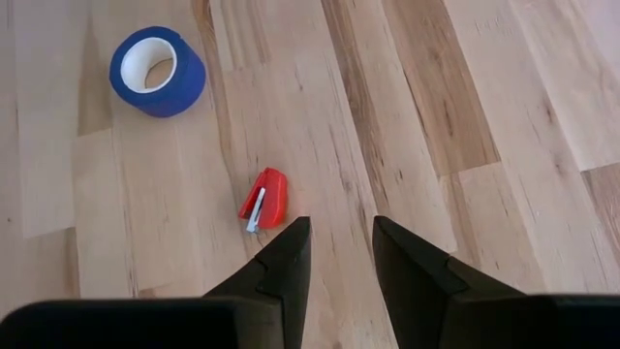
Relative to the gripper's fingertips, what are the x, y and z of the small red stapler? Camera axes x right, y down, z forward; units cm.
-4.4, 0.4, 9.6
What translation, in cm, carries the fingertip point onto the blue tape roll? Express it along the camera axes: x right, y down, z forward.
-12.9, -11.6, 12.2
